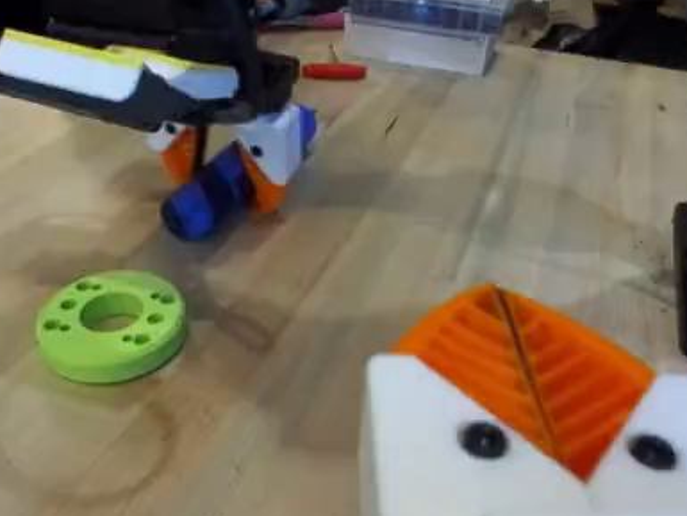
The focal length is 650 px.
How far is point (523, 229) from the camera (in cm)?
53.4
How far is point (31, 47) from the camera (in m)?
0.34
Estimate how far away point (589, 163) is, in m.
0.63
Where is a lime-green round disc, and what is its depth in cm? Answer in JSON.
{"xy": [111, 331], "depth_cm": 41.2}
